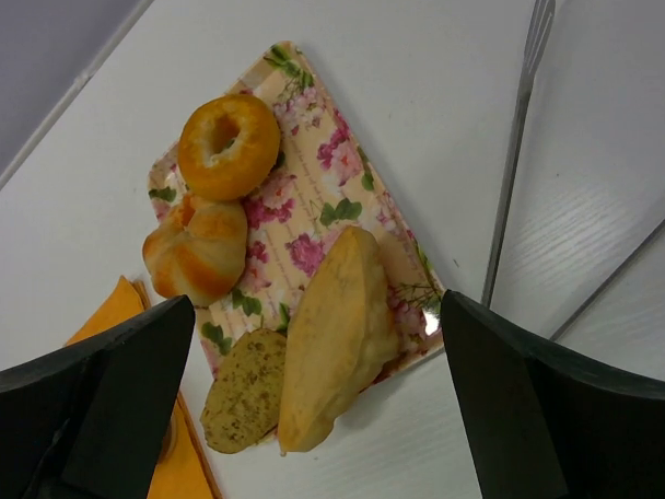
the surface at 174,103 to the surface at 139,364 dist: 416 millimetres
distance from camera to the surface at 174,103: 460 millimetres
the surface at 139,364 depth value: 109 millimetres
